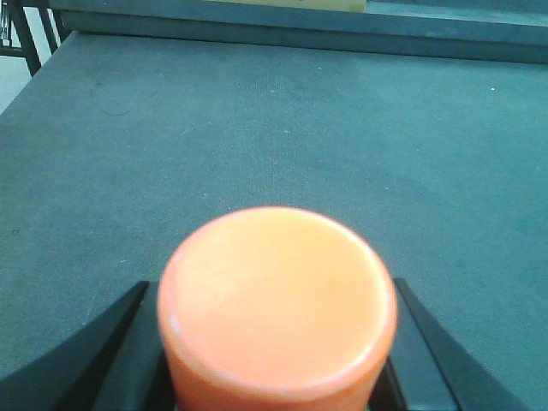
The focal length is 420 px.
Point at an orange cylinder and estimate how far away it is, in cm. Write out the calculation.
Position in the image: (276, 300)
Endpoints: (157, 309), (396, 309)
Size in the image = 396 - 157 = 239 px
Physical size ≈ 4.5 cm
Depth = focal length × physical size / size in the image = 420 × 4.5 / 239 = 7.9 cm
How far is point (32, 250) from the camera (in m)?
0.447
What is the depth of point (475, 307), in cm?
43.3
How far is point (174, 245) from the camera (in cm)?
46.3
